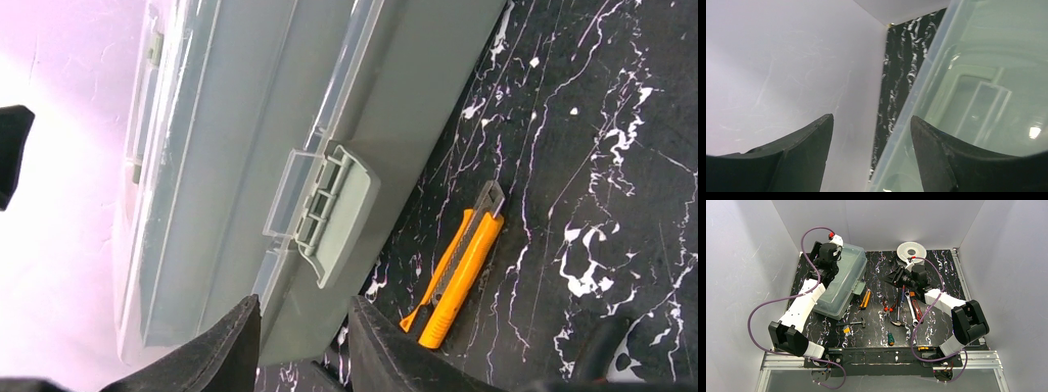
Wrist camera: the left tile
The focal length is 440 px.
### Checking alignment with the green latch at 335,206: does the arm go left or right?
Right.

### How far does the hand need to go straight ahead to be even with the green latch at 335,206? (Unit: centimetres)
Approx. 13.7 cm.

